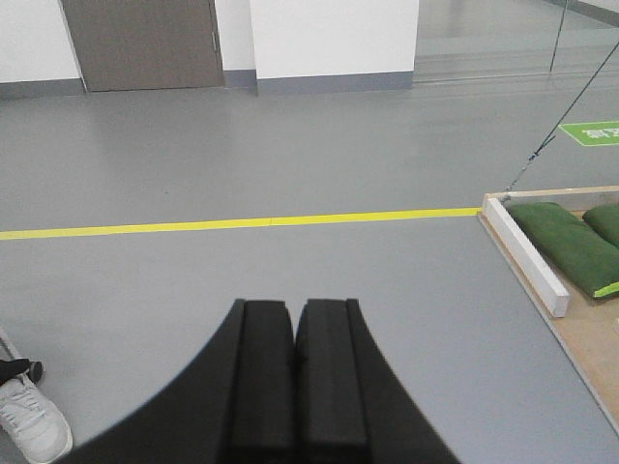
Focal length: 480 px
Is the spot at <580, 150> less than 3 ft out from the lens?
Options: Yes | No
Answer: No
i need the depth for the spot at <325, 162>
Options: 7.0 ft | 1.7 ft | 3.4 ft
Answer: 7.0 ft
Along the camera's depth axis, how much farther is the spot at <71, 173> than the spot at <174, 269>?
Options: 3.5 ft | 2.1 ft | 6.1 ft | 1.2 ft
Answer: 2.1 ft
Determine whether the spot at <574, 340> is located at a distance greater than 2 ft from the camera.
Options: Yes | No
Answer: Yes
